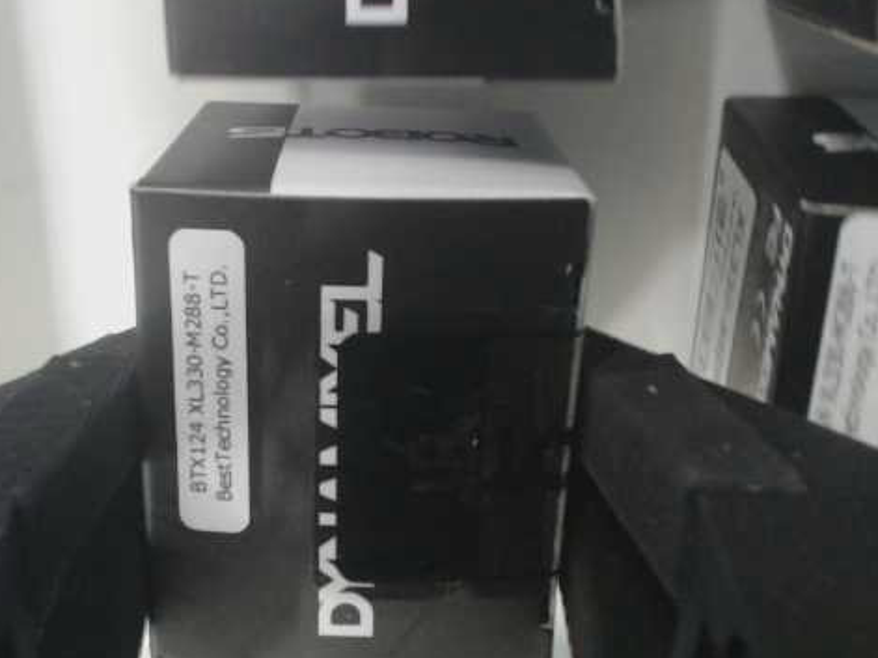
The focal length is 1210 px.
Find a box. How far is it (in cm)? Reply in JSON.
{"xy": [362, 274], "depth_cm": 12.0}
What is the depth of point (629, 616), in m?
0.119
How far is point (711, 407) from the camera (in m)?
0.114
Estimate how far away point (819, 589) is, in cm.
8.0
